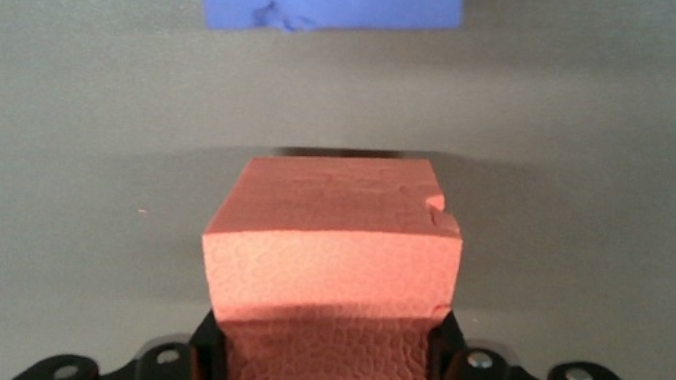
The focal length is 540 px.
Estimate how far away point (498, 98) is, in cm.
19.1
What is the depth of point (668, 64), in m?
0.185
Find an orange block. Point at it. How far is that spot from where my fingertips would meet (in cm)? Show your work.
Where the fingertips would meet: pixel (335, 331), depth ~ 16.4 cm
Orange block: pixel (332, 253), depth ~ 12.9 cm
Ahead = object depth - fingertip depth = 12.9 - 16.4 = -3.5 cm
Right of the fingertips ~ 0.1 cm
Down from the fingertips ~ -3.2 cm
Straight-line distance = sqrt(ahead**2 + right**2 + down**2) = sqrt((-3.5)**2 + 0.1**2 + (-3.2)**2) = 4.7 cm
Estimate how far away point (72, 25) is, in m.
0.191
